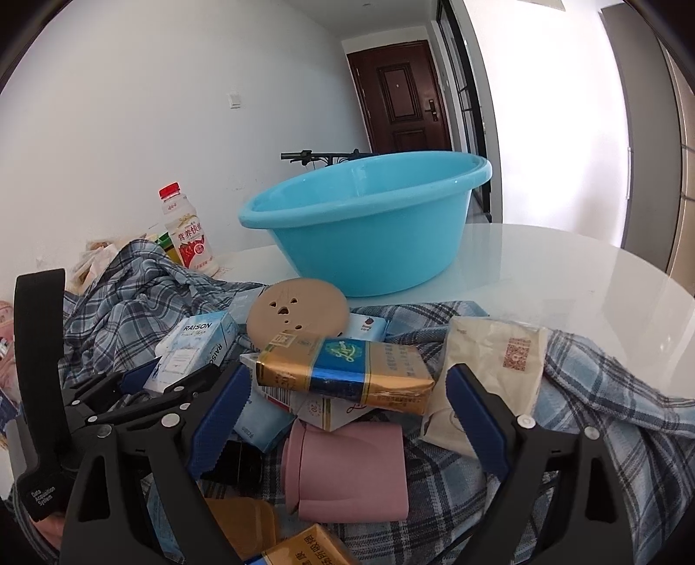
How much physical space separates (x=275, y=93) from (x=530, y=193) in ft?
5.242

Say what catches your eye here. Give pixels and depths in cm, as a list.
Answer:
- pink cup (347, 469): 10.8 cm
- tissue pack (491, 365): 11.4 cm
- white round table (564, 278): 21.9 cm

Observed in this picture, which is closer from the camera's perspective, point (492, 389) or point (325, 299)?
point (492, 389)

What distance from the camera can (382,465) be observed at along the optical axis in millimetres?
112

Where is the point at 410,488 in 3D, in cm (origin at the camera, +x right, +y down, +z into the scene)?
(3.5, 10.9, 11.4)

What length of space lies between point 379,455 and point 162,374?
0.159m

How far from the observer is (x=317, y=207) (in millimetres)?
182

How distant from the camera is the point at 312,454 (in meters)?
0.110

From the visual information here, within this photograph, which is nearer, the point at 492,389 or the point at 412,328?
the point at 492,389

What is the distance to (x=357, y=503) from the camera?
0.096 m

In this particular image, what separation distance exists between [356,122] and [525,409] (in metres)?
3.452

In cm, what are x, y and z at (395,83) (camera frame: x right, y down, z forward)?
(65.0, -279.3, 273.8)

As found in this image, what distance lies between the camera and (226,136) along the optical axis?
0.984 meters

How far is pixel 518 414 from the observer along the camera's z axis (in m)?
0.099

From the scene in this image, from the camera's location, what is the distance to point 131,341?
8.99 inches

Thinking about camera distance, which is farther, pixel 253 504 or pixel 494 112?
pixel 494 112

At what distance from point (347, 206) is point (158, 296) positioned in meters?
0.314

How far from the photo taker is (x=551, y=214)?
1.110 meters
